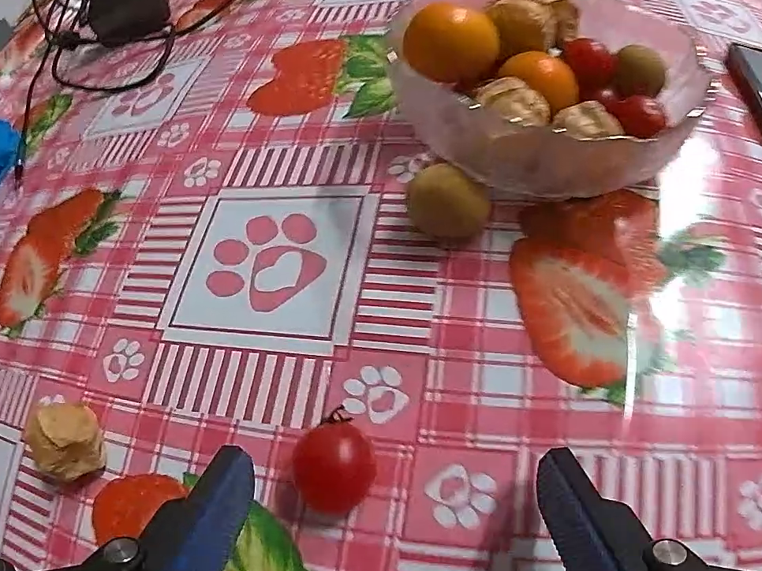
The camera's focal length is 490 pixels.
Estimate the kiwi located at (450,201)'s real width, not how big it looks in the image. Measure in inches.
1.2
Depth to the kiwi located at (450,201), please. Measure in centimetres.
15.2
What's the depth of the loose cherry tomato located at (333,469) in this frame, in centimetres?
11.9
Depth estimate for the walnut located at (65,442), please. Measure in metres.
0.128
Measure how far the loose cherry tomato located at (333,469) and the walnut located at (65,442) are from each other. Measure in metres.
0.091
